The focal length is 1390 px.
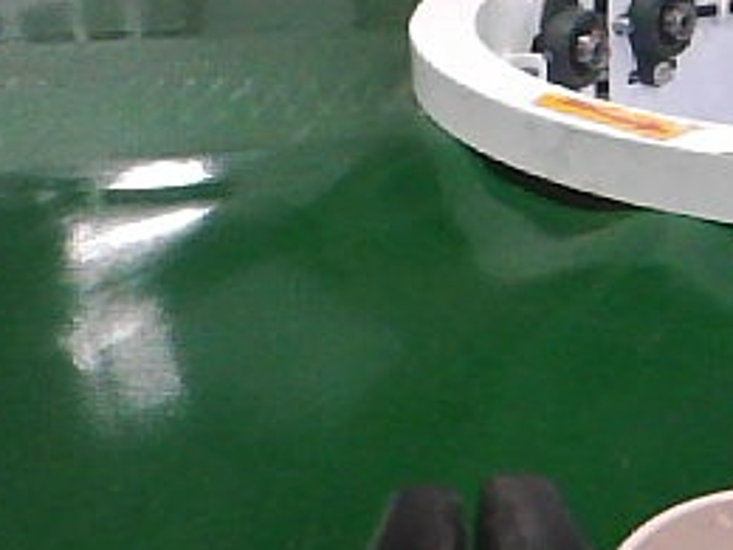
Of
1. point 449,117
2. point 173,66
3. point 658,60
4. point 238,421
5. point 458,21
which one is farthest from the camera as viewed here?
point 658,60

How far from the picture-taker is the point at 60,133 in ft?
2.599

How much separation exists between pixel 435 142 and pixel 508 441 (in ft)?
0.990

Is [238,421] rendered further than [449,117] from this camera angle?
No

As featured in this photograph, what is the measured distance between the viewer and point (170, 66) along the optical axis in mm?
913

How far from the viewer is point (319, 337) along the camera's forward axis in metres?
0.538

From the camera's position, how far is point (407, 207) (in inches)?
25.74

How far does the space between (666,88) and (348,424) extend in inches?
26.35

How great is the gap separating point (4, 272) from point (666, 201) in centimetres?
29.1

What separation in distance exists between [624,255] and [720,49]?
0.549 m

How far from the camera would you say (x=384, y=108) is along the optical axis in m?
0.793

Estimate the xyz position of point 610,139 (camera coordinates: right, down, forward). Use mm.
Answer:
(110, -61, 619)

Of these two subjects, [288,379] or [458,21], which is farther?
[458,21]

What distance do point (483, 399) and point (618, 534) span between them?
0.297 feet

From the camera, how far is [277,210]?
0.663m

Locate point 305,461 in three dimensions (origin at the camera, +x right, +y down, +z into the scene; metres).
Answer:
(-0.020, 0.061, 0.459)

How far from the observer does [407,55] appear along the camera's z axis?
896 mm

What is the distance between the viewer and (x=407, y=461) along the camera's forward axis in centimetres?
45.4

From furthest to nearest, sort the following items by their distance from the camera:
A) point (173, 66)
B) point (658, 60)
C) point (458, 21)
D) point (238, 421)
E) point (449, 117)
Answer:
1. point (658, 60)
2. point (173, 66)
3. point (458, 21)
4. point (449, 117)
5. point (238, 421)

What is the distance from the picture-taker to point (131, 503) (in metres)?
0.444

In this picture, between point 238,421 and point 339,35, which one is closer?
point 238,421

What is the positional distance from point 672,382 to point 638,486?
0.067 metres

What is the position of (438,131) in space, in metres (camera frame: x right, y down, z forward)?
(0.039, -0.078, 0.748)
